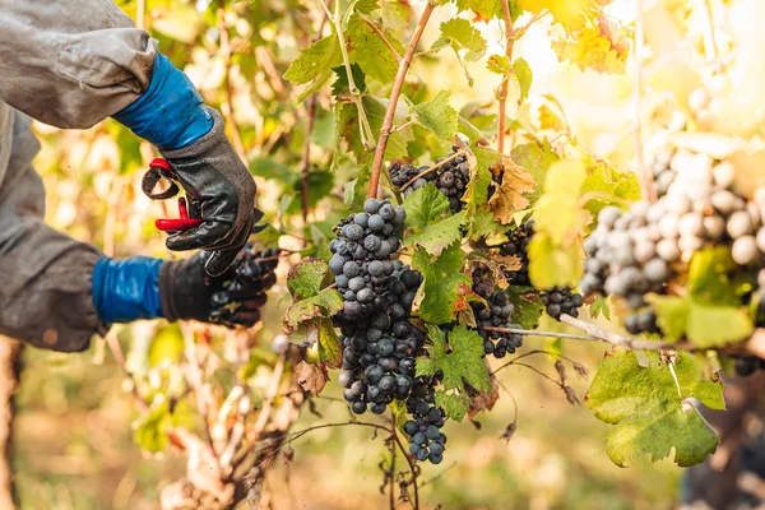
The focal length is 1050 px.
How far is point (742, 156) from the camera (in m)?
0.676
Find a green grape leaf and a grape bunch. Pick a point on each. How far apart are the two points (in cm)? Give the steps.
Green grape leaf: pixel (654, 408), depth ≈ 90.3 cm
Grape bunch: pixel (380, 319), depth ≈ 88.3 cm
Offset across the image ≈ 24.8 cm
Depth offset = 90.3 - 88.3 = 2.0 cm
Total distance = √(offset across the image² + depth offset²) = √(24.8² + 2.0²) = 24.9 cm
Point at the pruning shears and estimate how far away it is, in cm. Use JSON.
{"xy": [184, 203], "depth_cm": 102.7}
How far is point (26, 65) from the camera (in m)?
0.912
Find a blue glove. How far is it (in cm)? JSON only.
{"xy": [198, 163], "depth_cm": 99.8}
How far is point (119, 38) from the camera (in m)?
0.935
